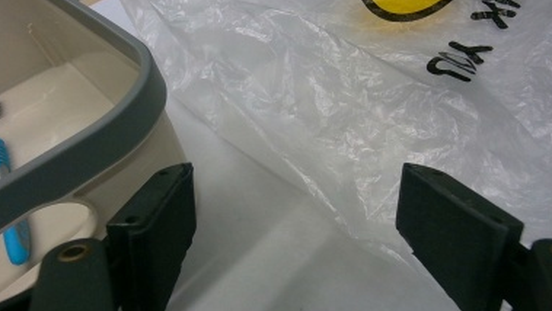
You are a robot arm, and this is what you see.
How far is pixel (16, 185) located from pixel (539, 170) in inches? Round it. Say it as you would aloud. nine inches
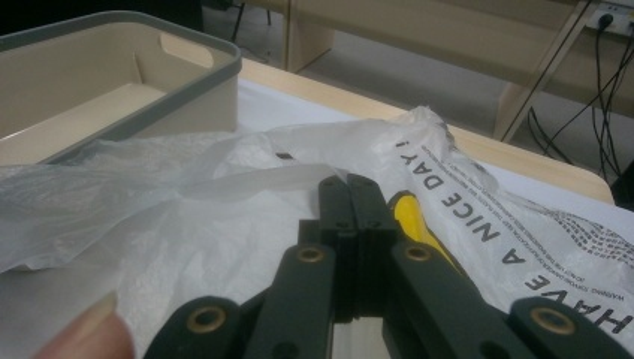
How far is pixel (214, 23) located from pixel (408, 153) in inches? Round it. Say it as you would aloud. one hundred inches
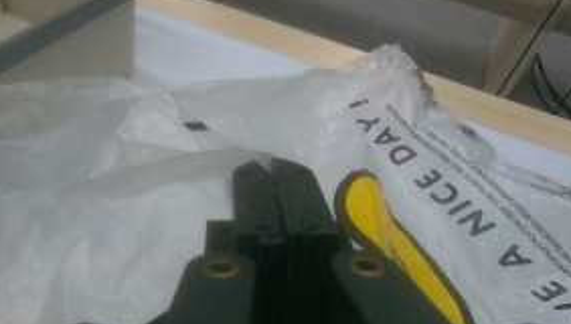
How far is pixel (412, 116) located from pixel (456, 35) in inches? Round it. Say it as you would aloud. eighty-two inches
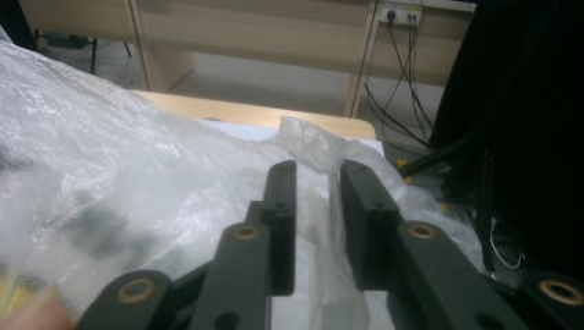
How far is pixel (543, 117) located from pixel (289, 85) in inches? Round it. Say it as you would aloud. sixty-three inches
